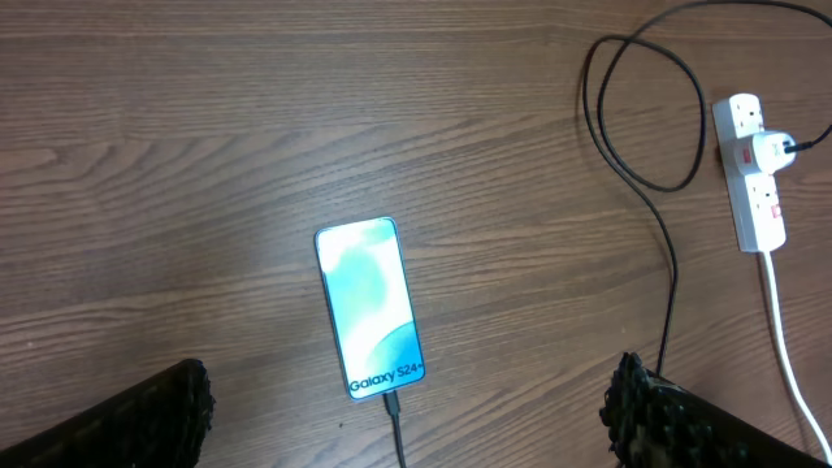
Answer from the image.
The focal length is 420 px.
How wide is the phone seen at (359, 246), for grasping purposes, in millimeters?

72 millimeters

